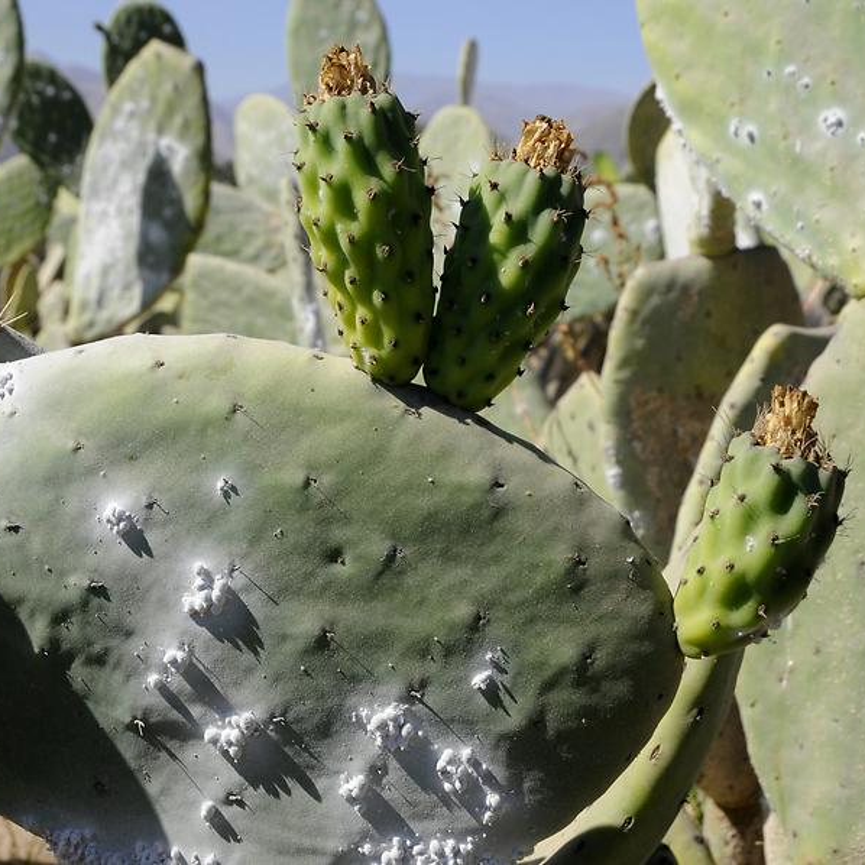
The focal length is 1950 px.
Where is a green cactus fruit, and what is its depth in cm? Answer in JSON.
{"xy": [368, 217], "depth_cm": 45.7}
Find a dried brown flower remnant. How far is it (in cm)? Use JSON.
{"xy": [791, 425], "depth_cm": 46.2}
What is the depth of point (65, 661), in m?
0.51
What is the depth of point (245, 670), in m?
0.49
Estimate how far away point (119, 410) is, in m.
0.49
